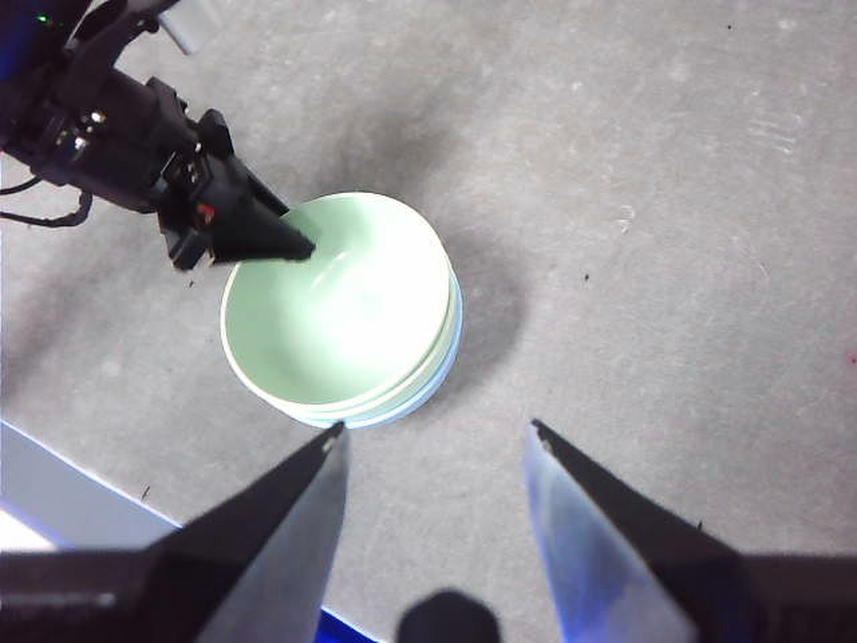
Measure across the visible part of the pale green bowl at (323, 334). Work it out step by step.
True span ≈ 13.8 cm
Opposite edges: (253, 391), (424, 219)
Span in the image = √((424 - 253)² + (391 - 219)²) = 243 px
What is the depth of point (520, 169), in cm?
45.3
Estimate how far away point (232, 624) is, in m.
0.073
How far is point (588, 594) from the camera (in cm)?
9.5
